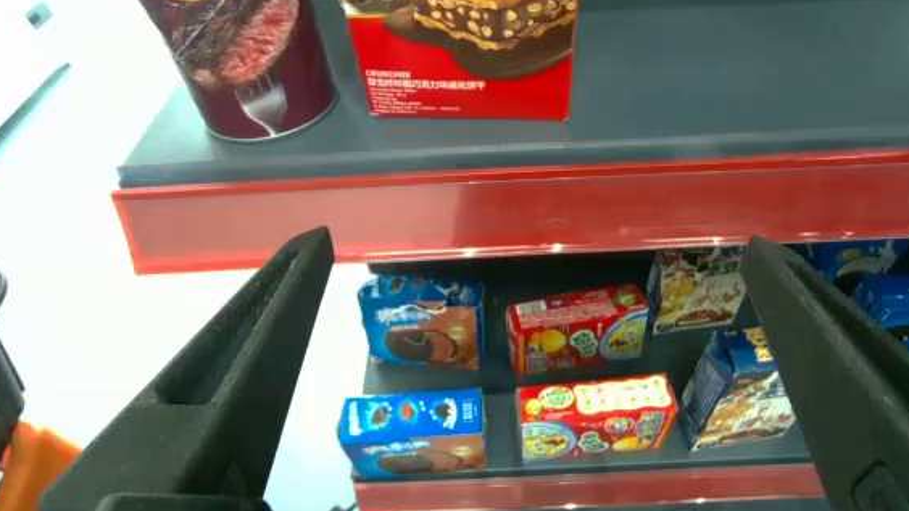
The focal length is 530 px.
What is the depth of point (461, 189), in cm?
23.4
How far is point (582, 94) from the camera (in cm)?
26.2
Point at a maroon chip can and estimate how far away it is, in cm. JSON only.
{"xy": [239, 26], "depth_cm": 20.9}
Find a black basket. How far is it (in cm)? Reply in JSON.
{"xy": [8, 397], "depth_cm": 30.5}
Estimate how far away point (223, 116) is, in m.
0.237
